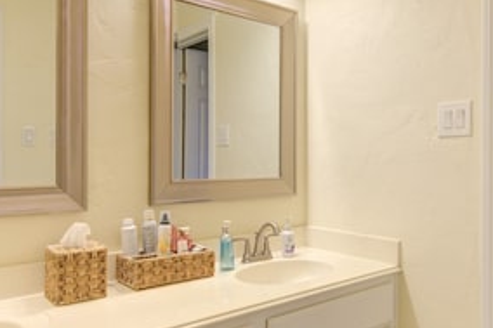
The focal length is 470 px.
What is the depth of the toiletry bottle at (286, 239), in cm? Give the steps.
Edge pixels: (285, 221), (289, 257)
True span ≈ 14.8 cm
Span in pixels = sqrt((289 - 285)^2 + (257 - 221)^2) = 36 px
Depth = focal length * true span / span in pixels = 470 * 14.8 / 36 = 193.2 cm
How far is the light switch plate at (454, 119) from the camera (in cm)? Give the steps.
Edge pixels: (454, 101), (454, 137)
True span ≈ 12.5 cm
Span in pixels = 137 - 101 = 36 px
Depth = focal length * true span / span in pixels = 470 * 12.5 / 36 = 163.2 cm
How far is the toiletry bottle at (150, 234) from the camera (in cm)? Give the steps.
Edge pixels: (149, 208), (149, 254)
True span ≈ 15.6 cm
Span in pixels = 254 - 208 = 46 px
Depth = focal length * true span / span in pixels = 470 * 15.6 / 46 = 159.4 cm
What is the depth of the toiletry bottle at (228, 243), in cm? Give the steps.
Edge pixels: (227, 220), (227, 272)
True span ≈ 18.9 cm
Span in pixels = 272 - 220 = 52 px
Depth = focal length * true span / span in pixels = 470 * 18.9 / 52 = 170.8 cm
